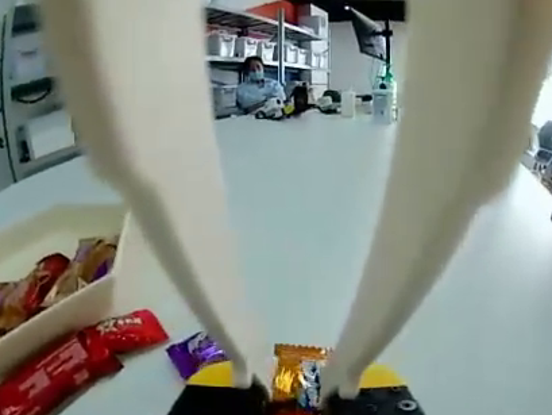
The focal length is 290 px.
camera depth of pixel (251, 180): 36.9 cm
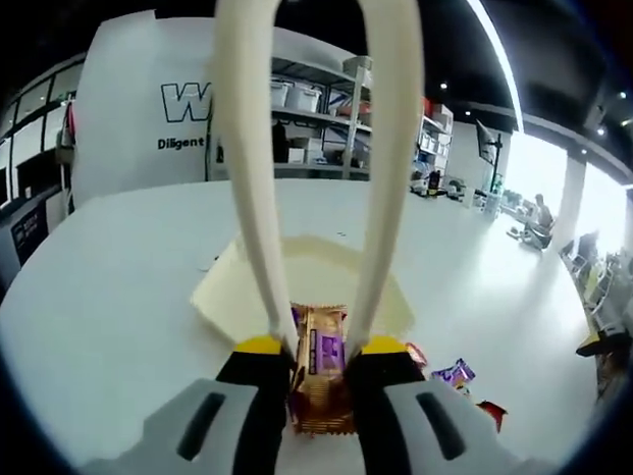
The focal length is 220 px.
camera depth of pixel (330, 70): 171.3 cm
